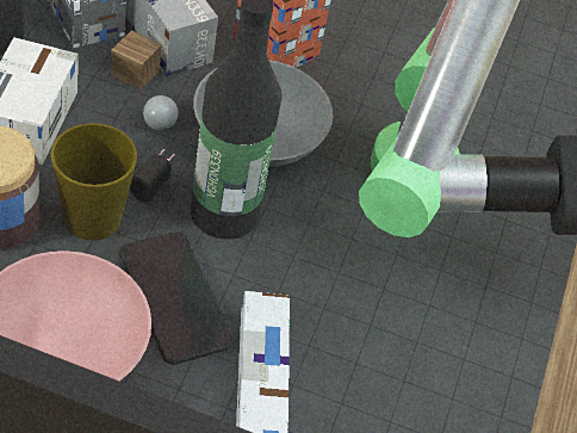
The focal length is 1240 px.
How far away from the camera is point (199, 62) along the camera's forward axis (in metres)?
1.49

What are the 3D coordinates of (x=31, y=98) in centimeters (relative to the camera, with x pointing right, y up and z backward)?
(-27.9, 12.8, -133.8)

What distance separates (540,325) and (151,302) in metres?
0.41

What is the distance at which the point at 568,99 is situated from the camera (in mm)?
1548

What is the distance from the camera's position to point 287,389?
1.18m

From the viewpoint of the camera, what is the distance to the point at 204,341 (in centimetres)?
123.6

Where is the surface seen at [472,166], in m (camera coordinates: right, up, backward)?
(0.179, 0.049, -1.215)

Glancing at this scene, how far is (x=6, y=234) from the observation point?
125.9 centimetres

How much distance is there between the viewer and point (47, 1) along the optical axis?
1.53m

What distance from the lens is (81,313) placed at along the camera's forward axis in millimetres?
1242

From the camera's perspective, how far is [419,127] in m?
1.20

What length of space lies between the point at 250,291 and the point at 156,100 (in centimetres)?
27.6

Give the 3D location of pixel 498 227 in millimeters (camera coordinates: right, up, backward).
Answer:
(235, -12, -1398)

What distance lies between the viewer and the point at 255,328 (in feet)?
4.00
